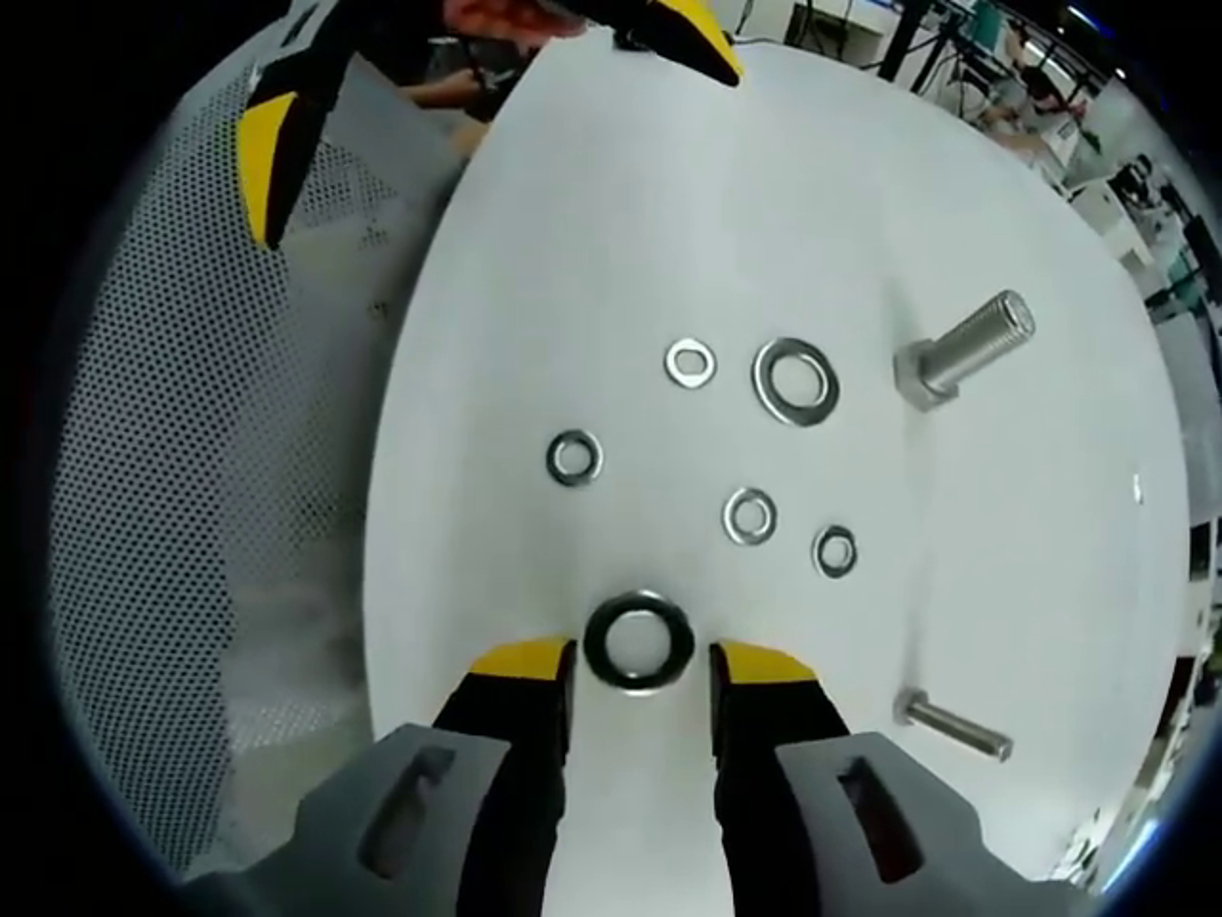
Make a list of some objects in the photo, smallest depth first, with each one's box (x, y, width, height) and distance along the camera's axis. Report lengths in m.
1. metal washer: [582, 590, 113, 103], 0.127 m
2. metal washer: [722, 487, 55, 59], 0.135 m
3. metal washer: [752, 338, 88, 90], 0.144 m

